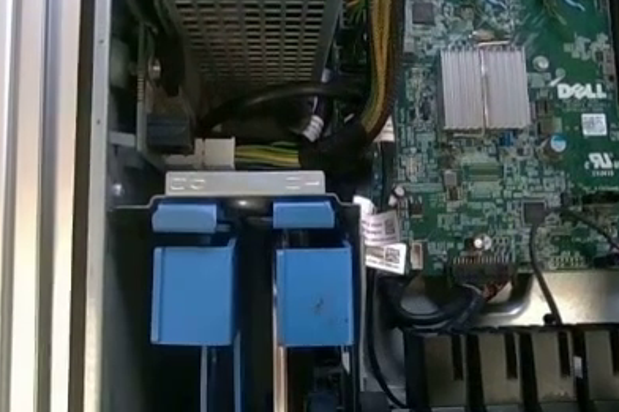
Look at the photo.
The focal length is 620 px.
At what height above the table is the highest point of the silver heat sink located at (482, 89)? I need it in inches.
1.1 inches
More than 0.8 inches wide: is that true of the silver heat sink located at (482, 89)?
yes
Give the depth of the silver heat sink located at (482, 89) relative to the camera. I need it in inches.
12.1 inches
